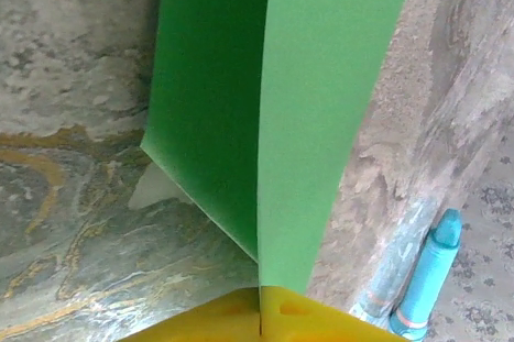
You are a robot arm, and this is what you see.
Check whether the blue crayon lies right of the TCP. Yep
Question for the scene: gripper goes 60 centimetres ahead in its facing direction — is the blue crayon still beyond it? Nope
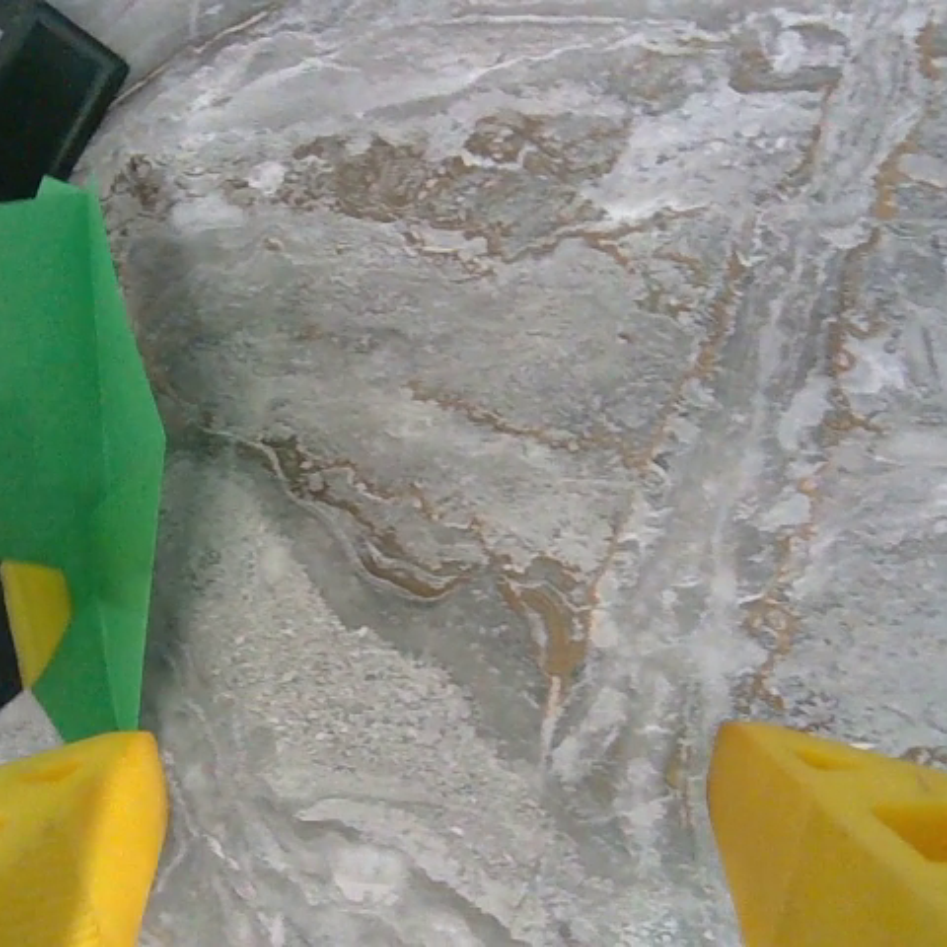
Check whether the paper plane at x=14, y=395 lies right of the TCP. Nope
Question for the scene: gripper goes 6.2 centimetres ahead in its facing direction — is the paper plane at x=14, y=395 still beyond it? Yep
